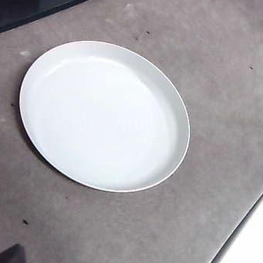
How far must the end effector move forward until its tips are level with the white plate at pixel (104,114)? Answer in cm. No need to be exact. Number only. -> 28
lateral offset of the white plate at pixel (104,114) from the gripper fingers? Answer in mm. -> 49 left
